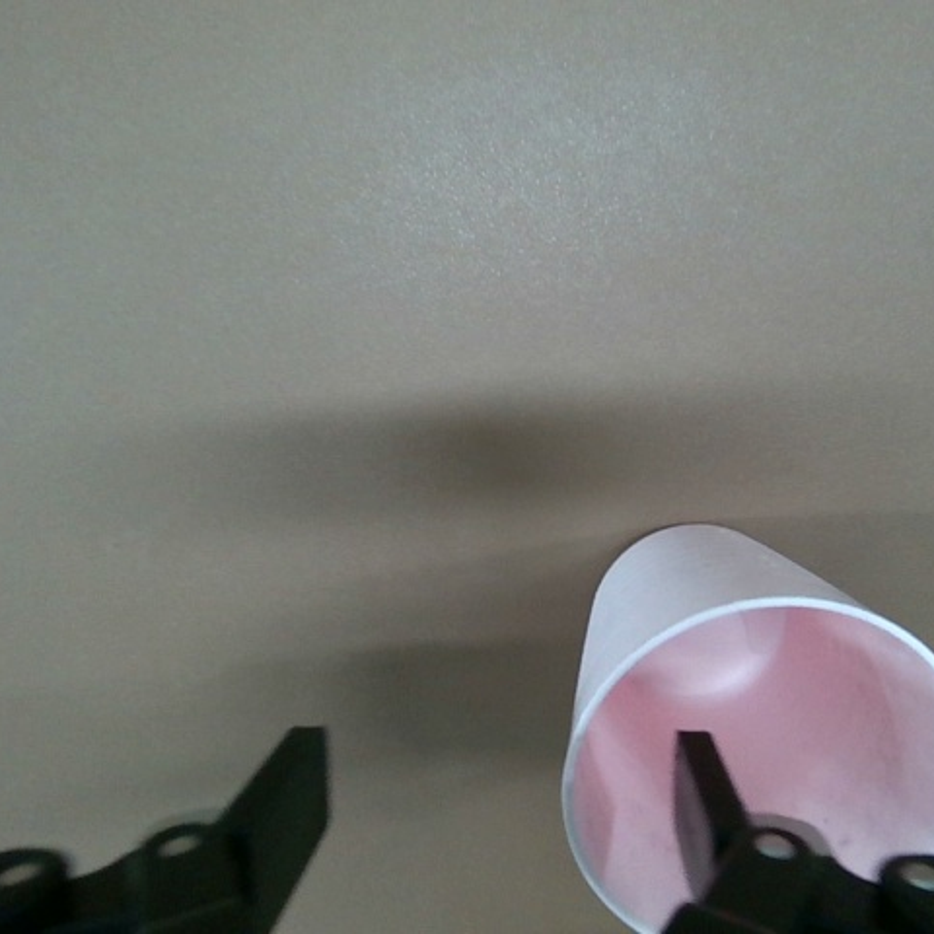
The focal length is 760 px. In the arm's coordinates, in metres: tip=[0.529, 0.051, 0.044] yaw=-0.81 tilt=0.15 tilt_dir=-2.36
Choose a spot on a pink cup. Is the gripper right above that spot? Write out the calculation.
Pink cup: pixel (818, 693)
Where the gripper would land: (511, 650)
Offset right in the picture ~ 0.079 m
Offset up in the picture ~ -0.002 m
Picture right, in the arm's axes = (cos(yaw), sin(yaw)) = (cos(-0.81), sin(-0.81)) = (0.689, -0.724)
Picture up, in the arm's axes = (-sin(yaw), cos(yaw)) = (0.724, 0.689)
Move = offset right * picture right + offset up * picture up = 0.079 * (0.689, -0.724) + (-0.002) * (0.724, 0.689) = (0.053, -0.059) m
Target = tip + move = (0.529, 0.051) + (0.053, -0.059) = (0.582, -0.008) m
Distance to move = sqrt(0.053**2 + (-0.059)**2) = 0.079 m
Lined up (within 0.02 m)? 0.079 >= 0.02, so no
